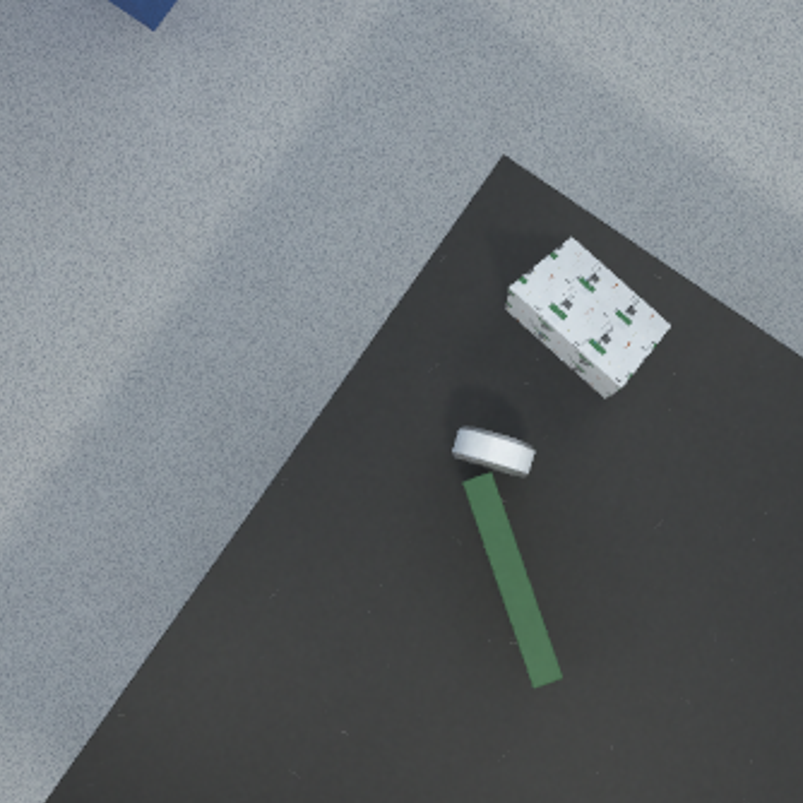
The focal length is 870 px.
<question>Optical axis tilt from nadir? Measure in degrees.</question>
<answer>8°</answer>
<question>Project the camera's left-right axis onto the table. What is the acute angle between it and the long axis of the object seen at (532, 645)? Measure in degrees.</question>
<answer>71°</answer>
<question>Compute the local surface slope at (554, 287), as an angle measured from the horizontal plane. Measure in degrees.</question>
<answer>44°</answer>
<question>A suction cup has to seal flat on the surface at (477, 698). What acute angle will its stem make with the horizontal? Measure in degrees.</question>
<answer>90°</answer>
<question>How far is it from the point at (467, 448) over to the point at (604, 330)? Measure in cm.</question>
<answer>19.1 cm</answer>
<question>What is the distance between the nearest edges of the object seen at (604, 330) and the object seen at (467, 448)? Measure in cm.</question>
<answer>9.9 cm</answer>
